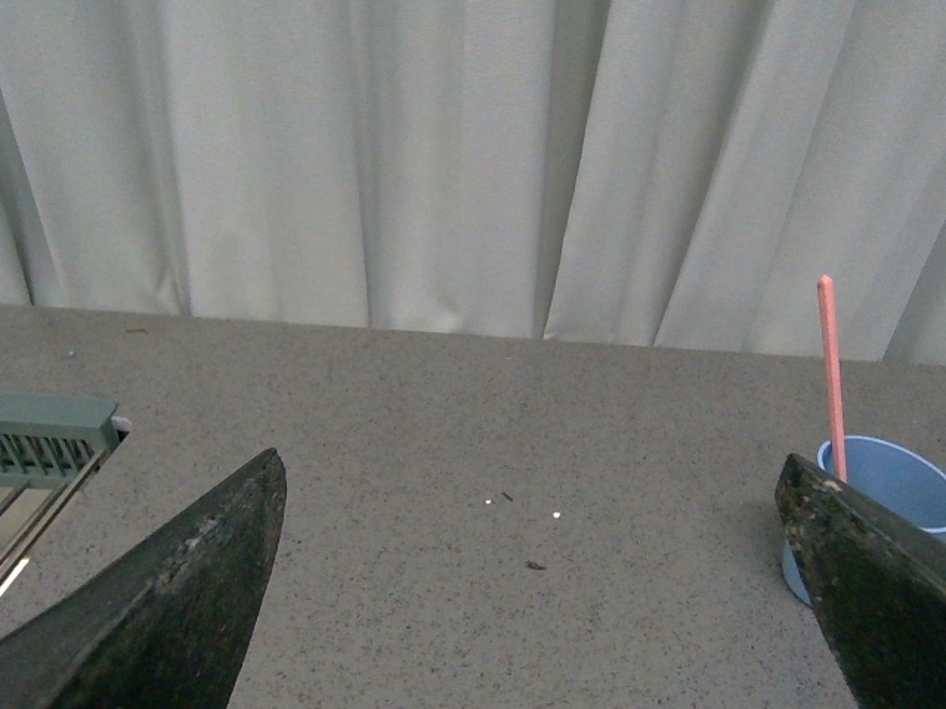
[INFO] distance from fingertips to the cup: 39 cm
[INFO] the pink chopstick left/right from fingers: 18 cm right
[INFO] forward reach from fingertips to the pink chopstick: 21 cm
